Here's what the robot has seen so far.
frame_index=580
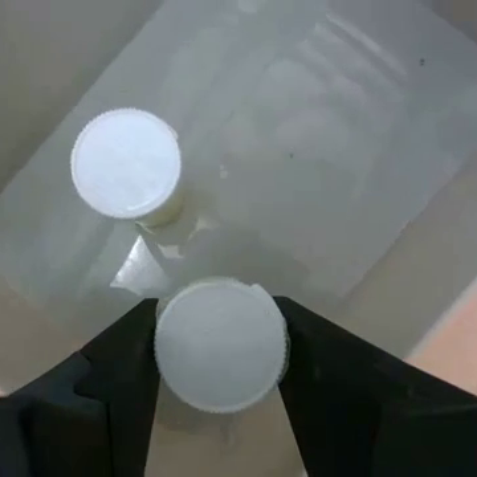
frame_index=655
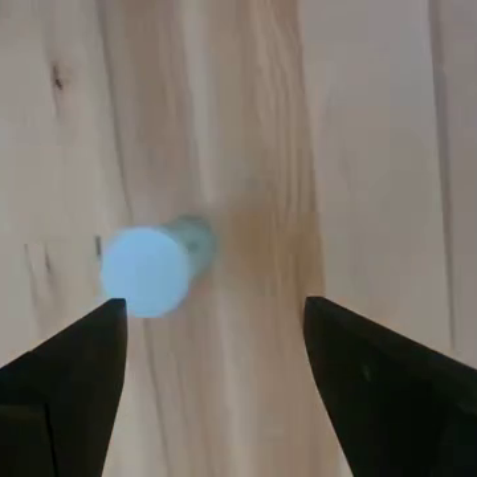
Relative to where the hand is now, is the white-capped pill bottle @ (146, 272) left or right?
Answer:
left
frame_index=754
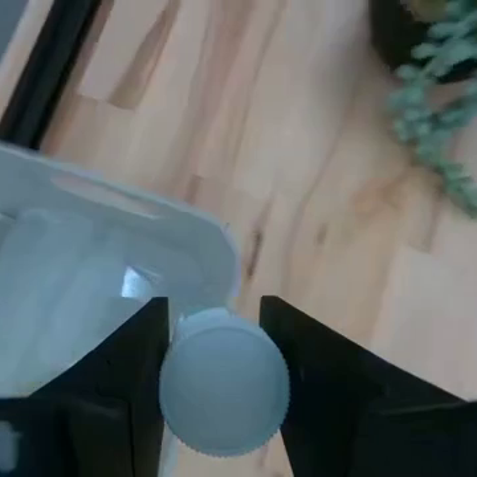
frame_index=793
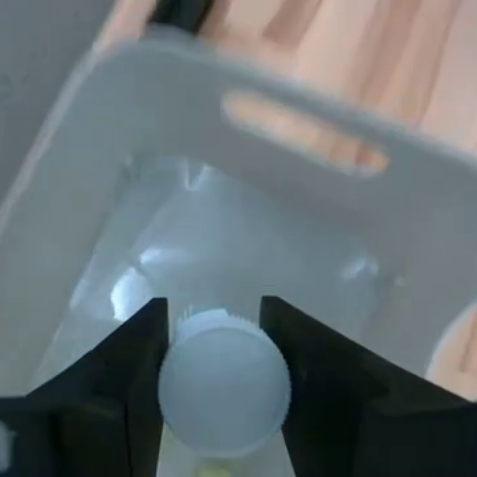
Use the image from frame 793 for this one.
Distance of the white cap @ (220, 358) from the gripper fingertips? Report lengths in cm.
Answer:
2.9
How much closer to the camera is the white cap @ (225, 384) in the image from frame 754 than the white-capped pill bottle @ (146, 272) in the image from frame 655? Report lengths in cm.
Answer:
3.8
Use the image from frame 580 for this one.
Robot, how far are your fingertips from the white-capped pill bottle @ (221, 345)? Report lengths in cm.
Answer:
1.9
